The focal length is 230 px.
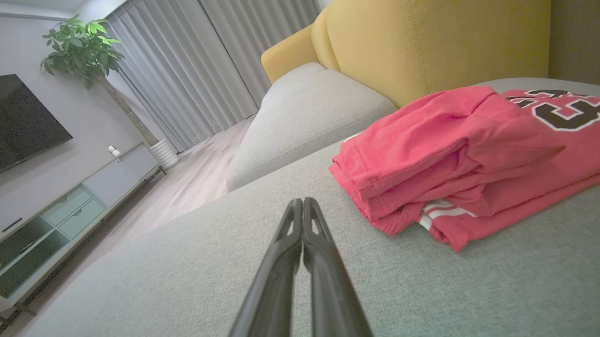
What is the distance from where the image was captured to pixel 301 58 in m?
2.56

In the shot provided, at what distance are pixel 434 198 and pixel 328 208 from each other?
120mm

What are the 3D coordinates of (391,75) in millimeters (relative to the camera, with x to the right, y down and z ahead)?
(244, -303, 618)

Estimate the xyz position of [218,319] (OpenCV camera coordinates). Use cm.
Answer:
(-8.0, 12.8, 22.2)

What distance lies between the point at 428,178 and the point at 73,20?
4145 millimetres

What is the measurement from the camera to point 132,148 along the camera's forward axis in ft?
8.61

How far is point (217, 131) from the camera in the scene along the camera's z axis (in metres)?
3.84

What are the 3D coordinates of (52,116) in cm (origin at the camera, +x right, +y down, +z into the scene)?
(-246.5, -70.6, 218.1)

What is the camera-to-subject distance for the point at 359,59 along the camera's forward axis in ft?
2.86

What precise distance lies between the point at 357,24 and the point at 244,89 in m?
3.13

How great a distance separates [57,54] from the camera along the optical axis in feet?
7.86

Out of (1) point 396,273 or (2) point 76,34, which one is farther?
(2) point 76,34

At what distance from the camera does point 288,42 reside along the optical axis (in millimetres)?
2512

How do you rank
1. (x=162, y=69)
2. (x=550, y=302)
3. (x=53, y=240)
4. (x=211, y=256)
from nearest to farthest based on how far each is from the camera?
(x=550, y=302), (x=211, y=256), (x=53, y=240), (x=162, y=69)

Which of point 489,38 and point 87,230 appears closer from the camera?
point 489,38

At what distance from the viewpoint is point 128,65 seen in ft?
10.79

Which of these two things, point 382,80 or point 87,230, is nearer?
point 382,80

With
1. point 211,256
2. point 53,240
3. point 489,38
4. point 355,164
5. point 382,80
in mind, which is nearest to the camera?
point 355,164

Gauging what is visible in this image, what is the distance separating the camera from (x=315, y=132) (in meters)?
0.65

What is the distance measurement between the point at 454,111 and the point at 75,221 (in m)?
2.57

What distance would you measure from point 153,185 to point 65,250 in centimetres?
123.9

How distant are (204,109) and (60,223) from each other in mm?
2478

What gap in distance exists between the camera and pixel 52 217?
5.501ft
